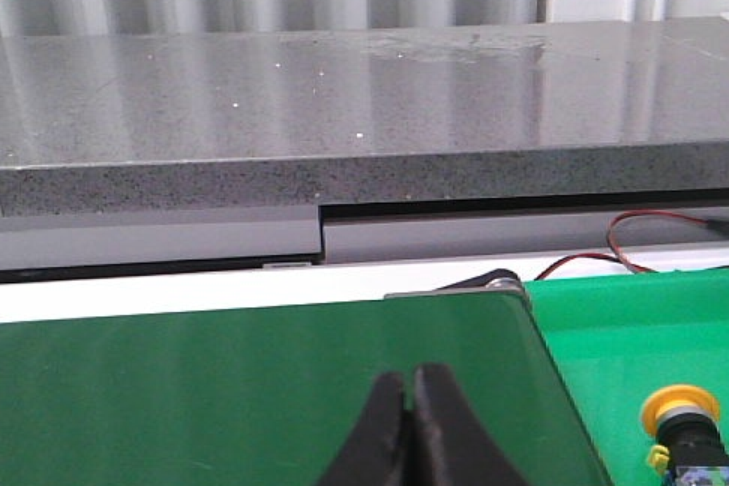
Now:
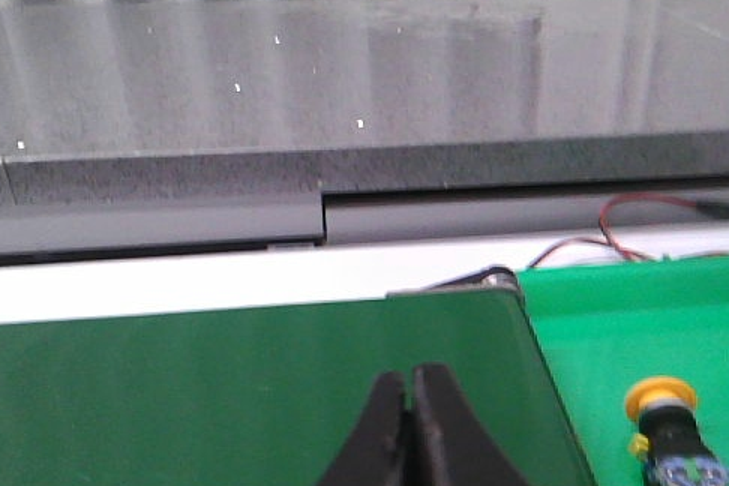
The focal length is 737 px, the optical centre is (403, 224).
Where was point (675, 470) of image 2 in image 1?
[699, 480]
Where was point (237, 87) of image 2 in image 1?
[236, 105]
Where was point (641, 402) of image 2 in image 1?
[658, 412]
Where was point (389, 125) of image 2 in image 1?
[389, 136]
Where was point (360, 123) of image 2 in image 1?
[360, 135]
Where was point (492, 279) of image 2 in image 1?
[497, 283]
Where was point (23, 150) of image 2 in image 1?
[13, 159]
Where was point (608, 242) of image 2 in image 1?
[616, 258]
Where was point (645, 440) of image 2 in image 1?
[665, 450]
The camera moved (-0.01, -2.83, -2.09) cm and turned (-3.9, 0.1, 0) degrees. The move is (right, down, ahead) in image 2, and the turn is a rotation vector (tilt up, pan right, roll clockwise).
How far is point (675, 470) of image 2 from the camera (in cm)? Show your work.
In image 1: (699, 480)
Lens distortion: small
Without the rotation = (699, 480) rotated by (3.9, -0.1, 0) degrees = (691, 425)
Parallax in y = 425 − 470 = -45 px
Pixels from centre = 425 − 224 = 201 px
Depth = (focal length × move down − pixels from centre × move ahead) ÷ parallax = (737 × (-2.83) − 201 × (-2.09)) ÷ (-45) = (-2085.71 − (-420.09)) ÷ (-45) = -1665.62 ÷ (-45) = 37.0 cm
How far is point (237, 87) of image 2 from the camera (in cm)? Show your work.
In image 1: (236, 105)
Lens distortion: small
Without the rotation = (236, 105) rotated by (3.9, -0.1, 0) degrees = (232, 53)
Parallax in y = 53 − 87 = -34 px
Pixels from centre = 53 − 224 = -171 px
Depth = (focal length × move down − pixels from centre × move ahead) ÷ parallax = (737 × (-2.83) − (-171) × (-2.09)) ÷ (-34) = (-2085.71 − 357.39) ÷ (-34) = -2443.1 ÷ (-34) = 71.9 cm
